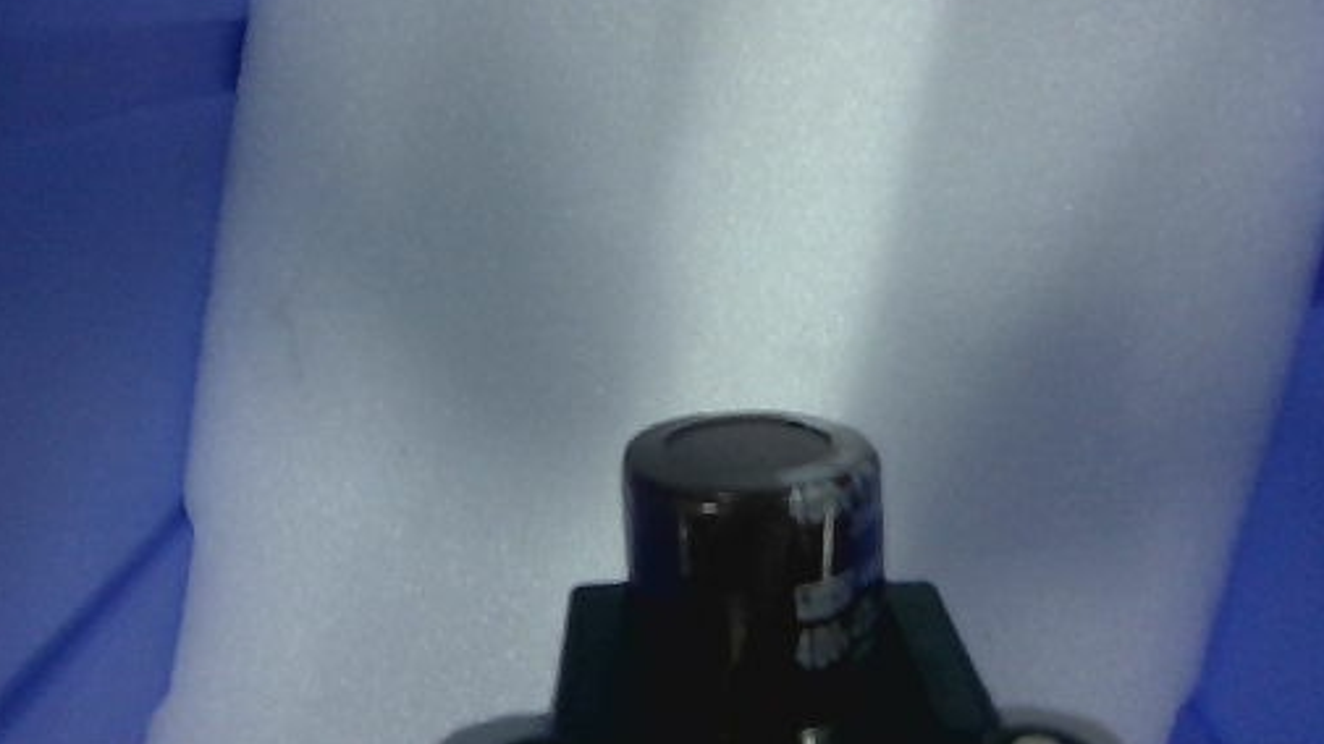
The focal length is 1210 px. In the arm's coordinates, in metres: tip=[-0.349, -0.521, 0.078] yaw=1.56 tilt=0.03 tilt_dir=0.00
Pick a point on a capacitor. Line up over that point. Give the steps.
Capacitor: at (756, 588)
Where the gripper would land: (753, 656)
Error right in the picture ≈ -0.001 m
Error up in the picture ≈ 0.022 m
Picture right, in the arm's axes = (cos(yaw), sin(yaw)) = (cos(1.56), sin(1.56)) = (0.011, 1.000)
Picture up, in the arm's axes = (-sin(yaw), cos(yaw)) = (-1.000, 0.011)
Move = error right × picture right + error up × picture up = -0.001 × (0.011, 1.000) + 0.022 × (-1.000, 0.011) = (-0.022, -0.001) m
Goal = tip + move = (-0.349, -0.521) + (-0.022, -0.001) = (-0.371, -0.522) m
Length of the move = √((-0.022)² + (-0.001)²) = 0.022 m
Lined up before moving (within 0.02 m)? 0.022 ≥ 0.02, so no
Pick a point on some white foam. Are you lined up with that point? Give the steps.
White foam: at (682, 56)
Where the gripper would land: (753, 656)
Error right in the picture ≈ -0.007 m
Error up in the picture ≈ 0.079 m
Picture right, in the arm's axes = (cos(yaw), sin(yaw)) = (cos(1.56), sin(1.56)) = (0.011, 1.000)
Picture up, in the arm's axes = (-sin(yaw), cos(yaw)) = (-1.000, 0.011)
Move = error right × picture right + error up × picture up = -0.007 × (0.011, 1.000) + 0.079 × (-1.000, 0.011) = (-0.079, -0.006) m
Goal = tip + move = (-0.349, -0.521) + (-0.079, -0.006) = (-0.428, -0.527) m
Length of the move = √((-0.079)² + (-0.006)²) = 0.079 m
Lined up (within 0.02 m)? 0.079 ≥ 0.02, so no
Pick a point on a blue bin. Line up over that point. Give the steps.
Blue bin: at (27, 106)
Where the gripper would land: (753, 656)
Error right in the picture ≈ -0.091 m
Error up in the picture ≈ 0.074 m
Picture right, in the arm's axes = (cos(yaw), sin(yaw)) = (cos(1.56), sin(1.56)) = (0.011, 1.000)
Picture up, in the arm's axes = (-sin(yaw), cos(yaw)) = (-1.000, 0.011)
Move = error right × picture right + error up × picture up = -0.091 × (0.011, 1.000) + 0.074 × (-1.000, 0.011) = (-0.075, -0.090) m
Goal = tip + move = (-0.349, -0.521) + (-0.075, -0.090) = (-0.424, -0.611) m
Length of the move = √((-0.075)² + (-0.090)²) = 0.117 m
Lined up before moving (within 0.02 m)? 0.117 ≥ 0.02, so no
